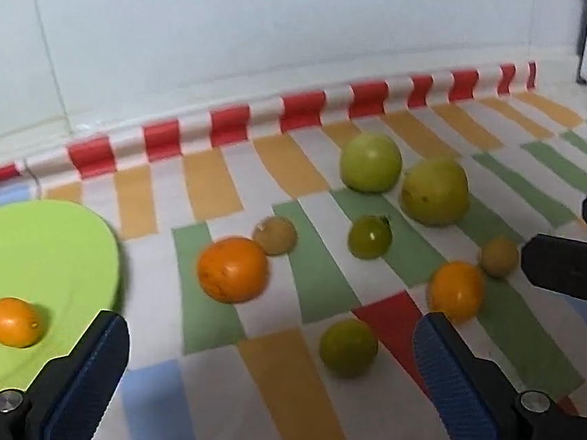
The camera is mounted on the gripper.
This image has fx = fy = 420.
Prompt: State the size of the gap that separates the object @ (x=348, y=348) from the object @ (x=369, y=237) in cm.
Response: 6.5 centimeters.

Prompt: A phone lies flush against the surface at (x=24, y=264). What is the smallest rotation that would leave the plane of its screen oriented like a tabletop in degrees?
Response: 4 deg.

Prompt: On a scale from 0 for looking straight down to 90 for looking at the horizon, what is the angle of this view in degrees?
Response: 51 deg.

